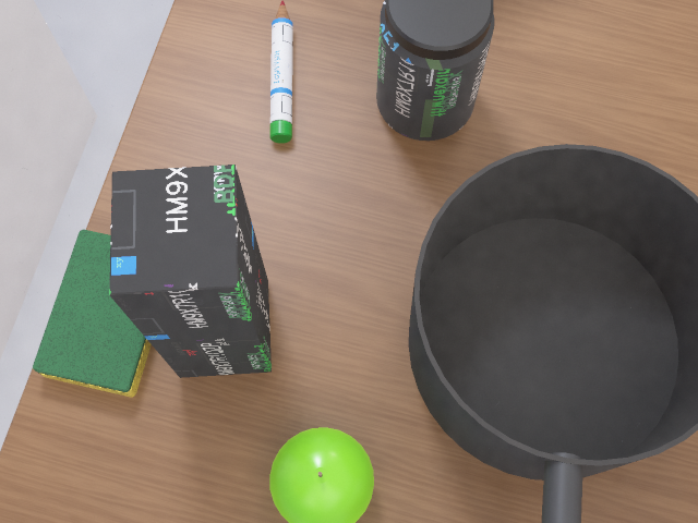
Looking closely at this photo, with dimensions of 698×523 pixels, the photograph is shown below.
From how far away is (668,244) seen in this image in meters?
0.628

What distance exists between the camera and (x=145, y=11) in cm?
162.5

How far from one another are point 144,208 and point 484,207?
258 millimetres

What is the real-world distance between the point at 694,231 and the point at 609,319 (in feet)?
0.324

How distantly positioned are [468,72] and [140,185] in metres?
0.252

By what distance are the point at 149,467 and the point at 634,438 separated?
33.2cm

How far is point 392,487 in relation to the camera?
2.060ft

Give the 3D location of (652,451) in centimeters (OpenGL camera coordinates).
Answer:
(17.1, -10.7, -52.2)

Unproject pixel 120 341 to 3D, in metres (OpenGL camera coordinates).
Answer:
(-0.157, -0.055, -0.637)

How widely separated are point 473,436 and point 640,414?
0.143m

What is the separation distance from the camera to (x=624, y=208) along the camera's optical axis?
635mm

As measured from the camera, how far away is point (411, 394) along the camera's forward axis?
2.128 feet

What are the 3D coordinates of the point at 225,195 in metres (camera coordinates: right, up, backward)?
(-0.064, 0.034, -0.480)

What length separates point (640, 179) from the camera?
595 millimetres

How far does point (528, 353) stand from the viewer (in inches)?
25.74

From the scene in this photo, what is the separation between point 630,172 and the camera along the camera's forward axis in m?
0.593

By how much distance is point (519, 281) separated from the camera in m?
0.671

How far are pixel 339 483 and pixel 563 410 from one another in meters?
0.173
